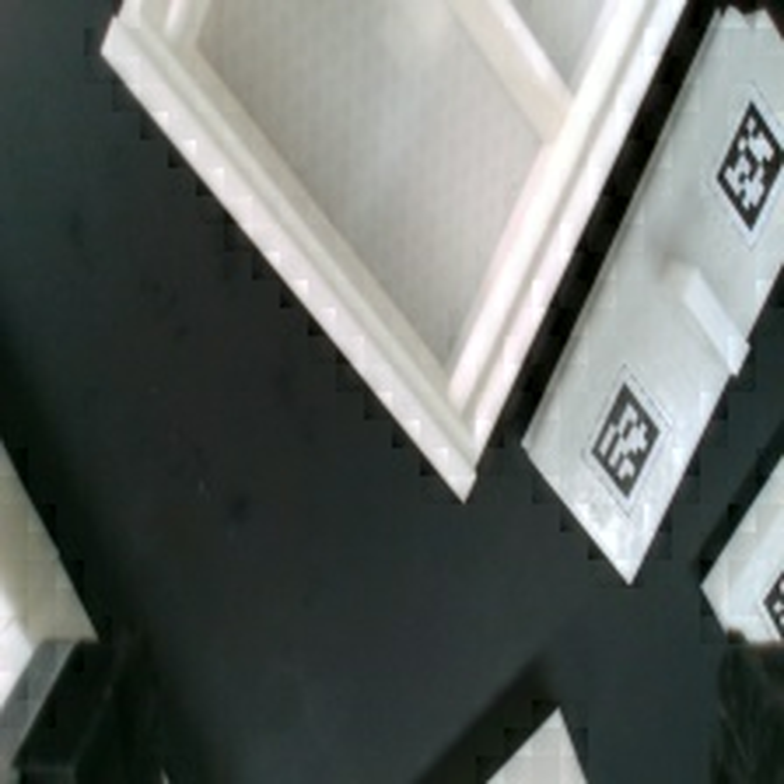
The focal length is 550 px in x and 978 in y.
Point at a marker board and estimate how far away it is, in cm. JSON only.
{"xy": [649, 386], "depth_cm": 21.8}
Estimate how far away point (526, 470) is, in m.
0.232
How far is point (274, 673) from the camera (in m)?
0.235
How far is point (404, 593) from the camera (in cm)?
23.5
